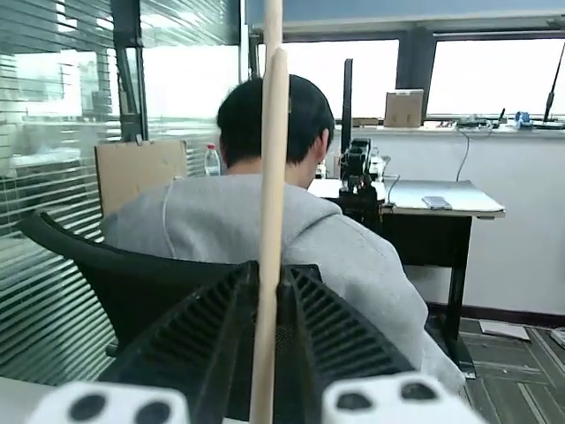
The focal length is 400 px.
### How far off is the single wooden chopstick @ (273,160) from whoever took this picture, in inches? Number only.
5.0

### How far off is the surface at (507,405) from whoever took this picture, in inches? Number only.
55.8

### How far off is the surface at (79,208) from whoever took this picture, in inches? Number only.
39.7

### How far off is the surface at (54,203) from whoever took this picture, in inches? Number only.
37.0

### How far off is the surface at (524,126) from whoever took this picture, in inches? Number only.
72.2

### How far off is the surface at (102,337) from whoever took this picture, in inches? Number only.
42.3

